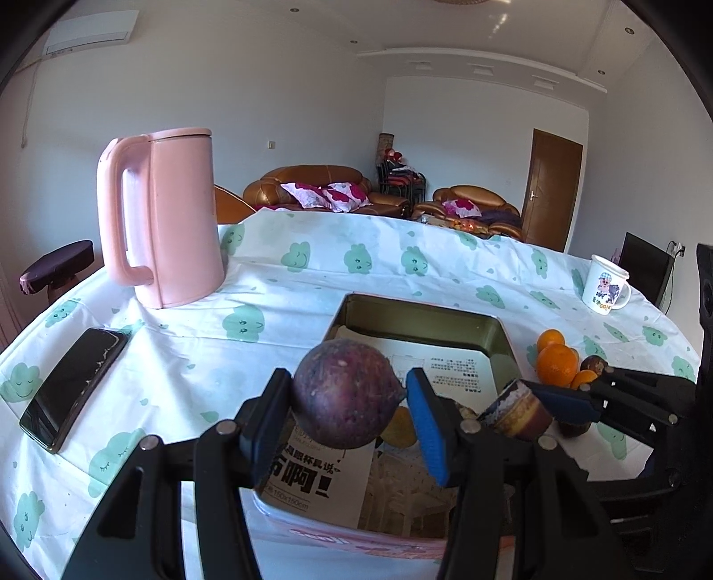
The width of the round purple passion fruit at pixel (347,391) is 4.4cm.
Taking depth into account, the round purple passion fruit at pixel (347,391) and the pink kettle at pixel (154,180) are 29.8cm apart.
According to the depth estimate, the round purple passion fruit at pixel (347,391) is 10.0cm from the camera.
